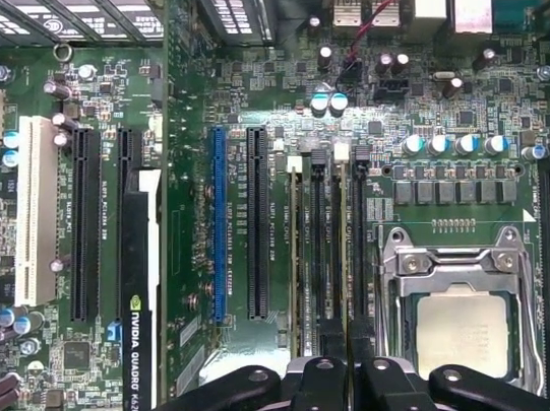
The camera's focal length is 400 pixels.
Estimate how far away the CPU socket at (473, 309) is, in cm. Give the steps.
True size ≈ 7.9 cm
Edge pixels: (376, 311), (535, 309)
Size in the image = √((535 - 376)² + (311 - 309)²) = 159 px
Depth = focal length × true size / size in the image = 400 × 7.9 / 159 = 19.9 cm
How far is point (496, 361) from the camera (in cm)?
18.8
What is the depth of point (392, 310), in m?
0.192
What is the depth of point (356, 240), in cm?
19.4
